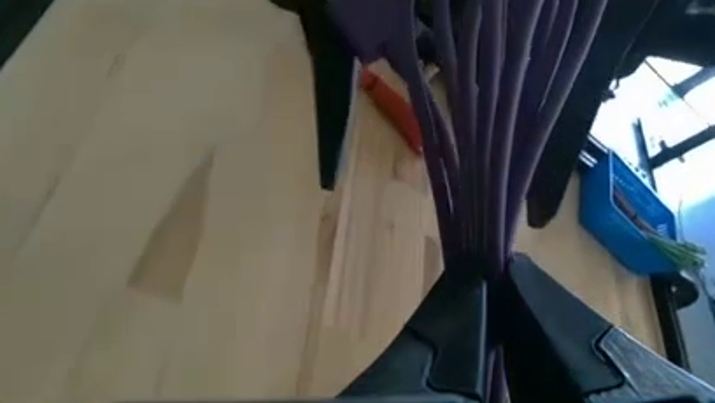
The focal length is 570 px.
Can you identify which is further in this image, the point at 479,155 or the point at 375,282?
the point at 375,282

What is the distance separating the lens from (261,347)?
36.5 centimetres

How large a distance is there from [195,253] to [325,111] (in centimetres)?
25.2

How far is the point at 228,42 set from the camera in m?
0.46

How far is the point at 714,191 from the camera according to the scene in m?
3.73

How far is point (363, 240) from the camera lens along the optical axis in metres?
0.45

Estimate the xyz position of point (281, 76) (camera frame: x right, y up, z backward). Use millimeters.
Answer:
(-60, 103, -475)

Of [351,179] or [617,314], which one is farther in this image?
[617,314]

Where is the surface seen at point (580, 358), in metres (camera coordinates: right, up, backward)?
(0.026, -0.019, -0.064)

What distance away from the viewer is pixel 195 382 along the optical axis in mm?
332

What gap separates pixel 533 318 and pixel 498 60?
47mm

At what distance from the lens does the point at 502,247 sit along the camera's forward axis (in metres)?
0.10

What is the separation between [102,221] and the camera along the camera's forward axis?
34.0 centimetres

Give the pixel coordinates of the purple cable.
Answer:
(507, 56)

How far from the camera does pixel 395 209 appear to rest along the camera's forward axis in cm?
49.0

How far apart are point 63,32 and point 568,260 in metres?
0.53

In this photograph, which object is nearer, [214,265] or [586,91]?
[586,91]

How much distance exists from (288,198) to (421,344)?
0.36 meters
